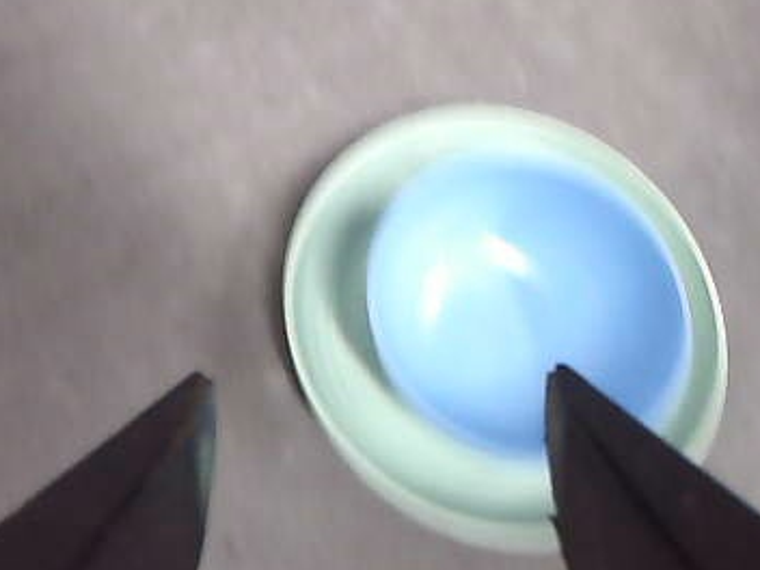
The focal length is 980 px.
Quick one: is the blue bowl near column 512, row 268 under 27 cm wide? yes
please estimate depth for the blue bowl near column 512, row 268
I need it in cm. 46.6
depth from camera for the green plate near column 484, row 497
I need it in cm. 41.1
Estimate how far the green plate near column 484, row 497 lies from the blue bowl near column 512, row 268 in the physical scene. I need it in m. 0.107
